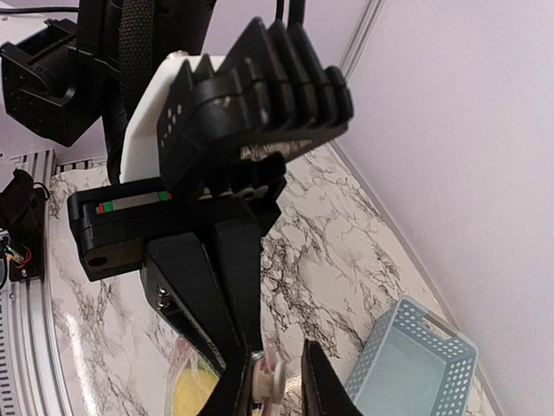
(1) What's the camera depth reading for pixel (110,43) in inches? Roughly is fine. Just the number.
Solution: 5
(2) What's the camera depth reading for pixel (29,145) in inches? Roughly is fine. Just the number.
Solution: 20
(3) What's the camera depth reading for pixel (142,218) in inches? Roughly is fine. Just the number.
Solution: 4
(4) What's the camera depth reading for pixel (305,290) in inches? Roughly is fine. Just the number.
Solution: 20
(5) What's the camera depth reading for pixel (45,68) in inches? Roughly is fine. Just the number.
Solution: 5
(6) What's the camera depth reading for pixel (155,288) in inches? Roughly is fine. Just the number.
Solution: 5
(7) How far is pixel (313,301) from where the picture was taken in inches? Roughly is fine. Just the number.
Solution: 20
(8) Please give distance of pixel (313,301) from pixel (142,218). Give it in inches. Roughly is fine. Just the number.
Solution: 18
